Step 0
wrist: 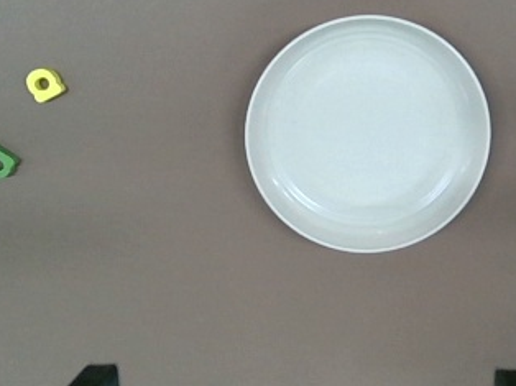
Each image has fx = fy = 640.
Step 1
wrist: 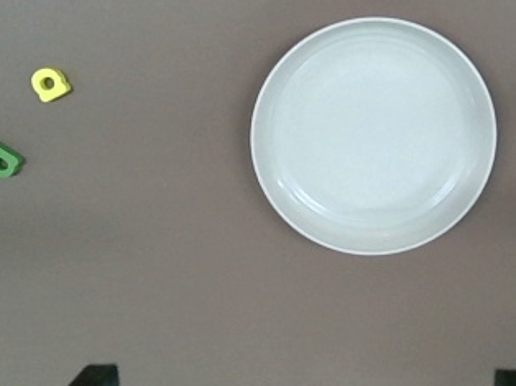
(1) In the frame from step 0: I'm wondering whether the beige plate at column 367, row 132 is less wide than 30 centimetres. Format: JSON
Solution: {"result": true}
